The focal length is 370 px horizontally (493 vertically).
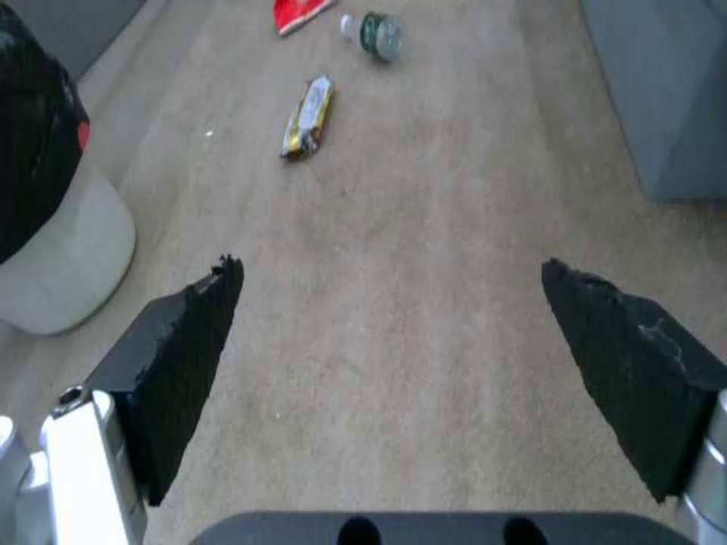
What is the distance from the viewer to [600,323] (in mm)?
97

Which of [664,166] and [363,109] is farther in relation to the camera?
[363,109]

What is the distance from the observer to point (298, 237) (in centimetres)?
56.3

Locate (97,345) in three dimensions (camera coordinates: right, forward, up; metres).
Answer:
(-0.398, 0.543, -0.079)

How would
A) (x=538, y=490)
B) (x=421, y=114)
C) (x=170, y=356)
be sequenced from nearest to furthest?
1. (x=170, y=356)
2. (x=538, y=490)
3. (x=421, y=114)

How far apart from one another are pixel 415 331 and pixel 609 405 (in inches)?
14.05

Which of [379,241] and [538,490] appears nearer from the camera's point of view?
[538,490]

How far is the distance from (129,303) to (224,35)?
0.629m

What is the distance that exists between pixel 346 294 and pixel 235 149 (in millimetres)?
365

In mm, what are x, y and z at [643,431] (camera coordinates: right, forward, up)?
(65, 85, -27)

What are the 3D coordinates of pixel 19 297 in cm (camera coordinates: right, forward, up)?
(-46.8, 49.4, -2.3)

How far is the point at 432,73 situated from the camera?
2.260ft

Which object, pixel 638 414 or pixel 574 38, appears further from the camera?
pixel 574 38

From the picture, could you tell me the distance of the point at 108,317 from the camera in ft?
1.855

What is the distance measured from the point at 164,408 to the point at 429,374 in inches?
14.60

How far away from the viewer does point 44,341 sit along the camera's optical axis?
22.39 inches

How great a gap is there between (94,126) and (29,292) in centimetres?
49.1

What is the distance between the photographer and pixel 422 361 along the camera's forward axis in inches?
17.04

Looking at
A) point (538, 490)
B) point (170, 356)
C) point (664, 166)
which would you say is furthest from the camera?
point (664, 166)

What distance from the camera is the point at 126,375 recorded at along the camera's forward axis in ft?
0.236

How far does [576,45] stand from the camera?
0.639m

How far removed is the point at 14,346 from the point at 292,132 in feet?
1.679

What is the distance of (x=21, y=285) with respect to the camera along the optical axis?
484mm
